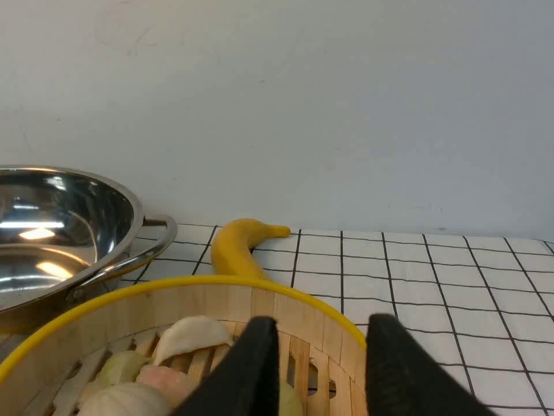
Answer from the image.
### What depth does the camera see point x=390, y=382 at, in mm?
93

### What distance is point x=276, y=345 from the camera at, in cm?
10.3

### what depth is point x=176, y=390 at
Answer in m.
0.326

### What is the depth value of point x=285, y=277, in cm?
51.7

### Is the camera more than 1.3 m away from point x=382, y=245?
No.

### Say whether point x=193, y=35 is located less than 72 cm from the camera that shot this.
Yes.

